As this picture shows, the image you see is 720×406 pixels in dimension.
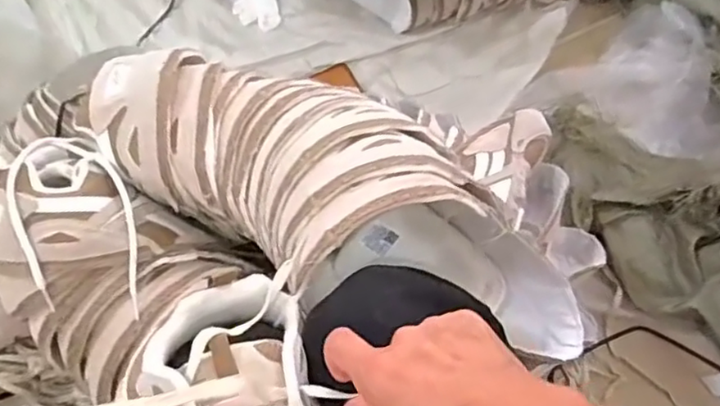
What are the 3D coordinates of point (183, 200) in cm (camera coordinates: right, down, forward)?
(-14.6, -0.2, 51.8)

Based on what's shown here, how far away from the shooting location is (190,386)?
33.8 cm

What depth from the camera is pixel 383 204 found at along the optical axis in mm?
410

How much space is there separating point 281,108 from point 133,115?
11.7cm

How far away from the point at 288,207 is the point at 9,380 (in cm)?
50.9

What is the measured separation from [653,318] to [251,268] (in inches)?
21.00

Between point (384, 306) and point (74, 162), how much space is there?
31.3cm

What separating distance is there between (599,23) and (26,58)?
0.890 metres

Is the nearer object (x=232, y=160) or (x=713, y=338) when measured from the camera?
(x=232, y=160)

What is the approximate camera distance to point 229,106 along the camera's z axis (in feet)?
1.710

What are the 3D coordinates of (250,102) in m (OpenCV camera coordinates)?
(-0.091, -0.083, 0.521)

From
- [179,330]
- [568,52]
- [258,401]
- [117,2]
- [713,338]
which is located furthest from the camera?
[117,2]

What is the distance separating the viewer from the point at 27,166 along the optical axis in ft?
1.578

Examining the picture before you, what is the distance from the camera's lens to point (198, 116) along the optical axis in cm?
51.3

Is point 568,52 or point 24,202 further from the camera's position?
point 568,52

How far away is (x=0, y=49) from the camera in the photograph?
37.54 inches

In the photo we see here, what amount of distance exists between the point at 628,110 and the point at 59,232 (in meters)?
0.742

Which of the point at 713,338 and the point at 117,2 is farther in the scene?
the point at 117,2

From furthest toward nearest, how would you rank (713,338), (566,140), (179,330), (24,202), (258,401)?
(566,140)
(713,338)
(24,202)
(179,330)
(258,401)

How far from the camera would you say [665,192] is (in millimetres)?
795

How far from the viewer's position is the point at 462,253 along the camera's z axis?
1.641 ft

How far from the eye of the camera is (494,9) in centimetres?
96.9

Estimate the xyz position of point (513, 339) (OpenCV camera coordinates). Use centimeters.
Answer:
(12.5, 11.1, 51.0)
